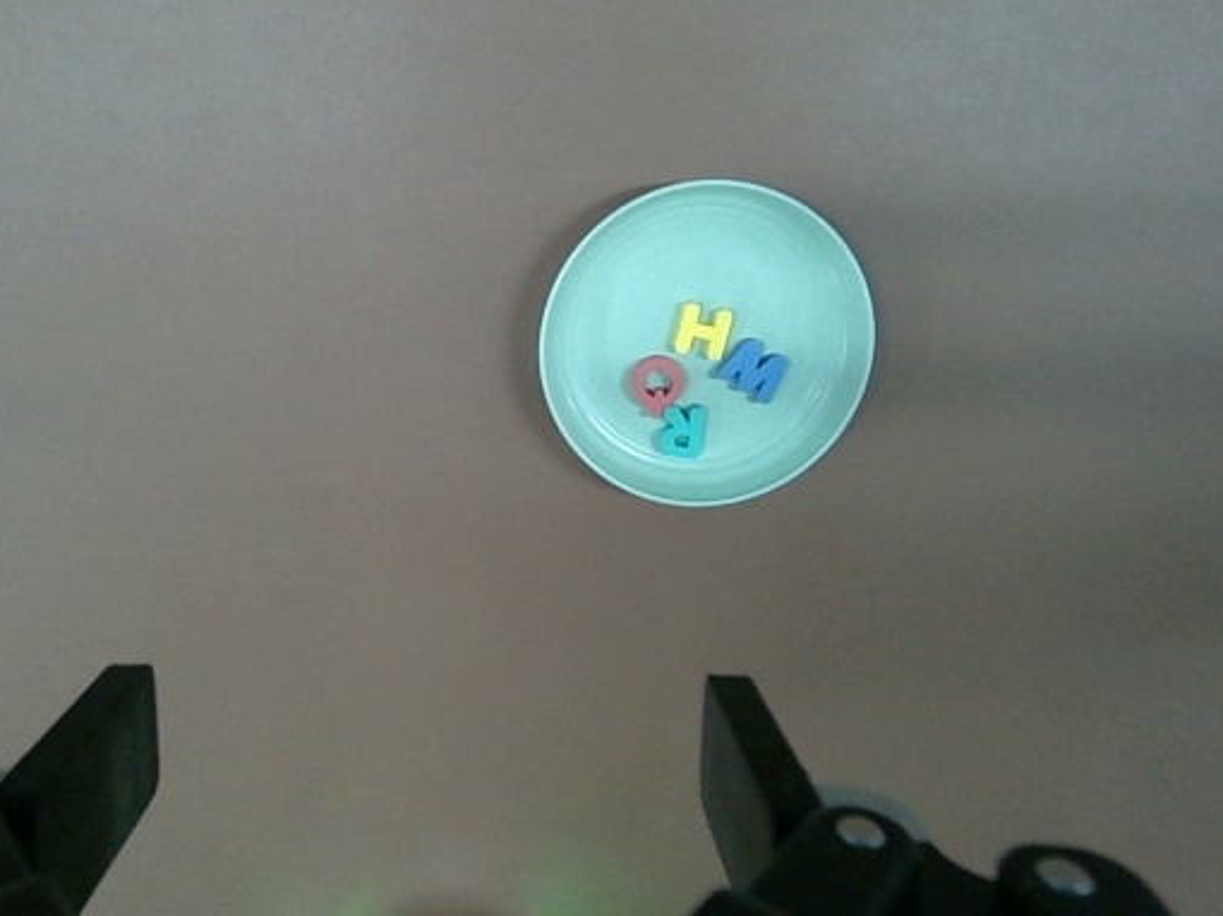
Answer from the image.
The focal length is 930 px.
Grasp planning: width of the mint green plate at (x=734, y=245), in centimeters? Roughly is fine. My estimate is 20 cm.
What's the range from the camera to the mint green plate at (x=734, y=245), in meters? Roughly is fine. The depth is 0.56 m.
